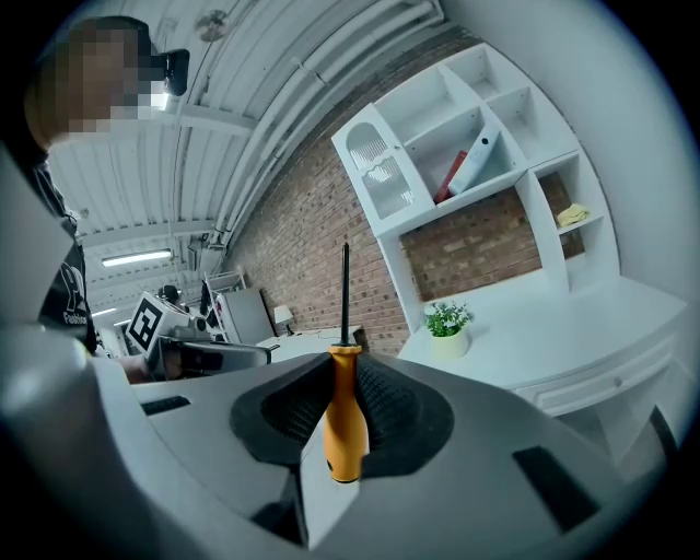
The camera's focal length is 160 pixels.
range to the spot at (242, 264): 2.7 m
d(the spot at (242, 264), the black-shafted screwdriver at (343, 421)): 3.2 m
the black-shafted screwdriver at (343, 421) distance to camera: 0.1 m
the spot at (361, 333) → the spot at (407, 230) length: 0.9 m
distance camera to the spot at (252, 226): 2.2 m
